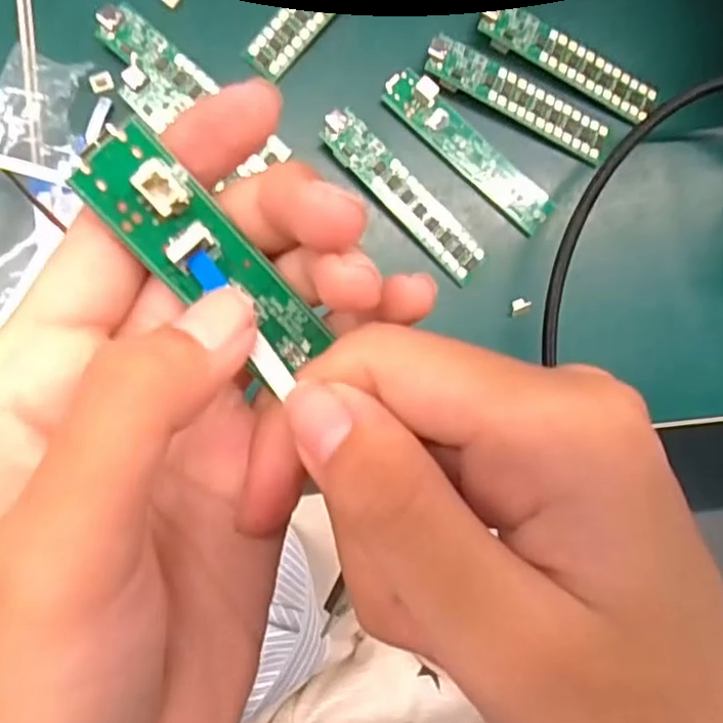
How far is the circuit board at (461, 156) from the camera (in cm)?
26.7
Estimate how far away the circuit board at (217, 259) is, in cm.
12.1
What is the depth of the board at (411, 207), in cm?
26.4
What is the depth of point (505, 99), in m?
0.267
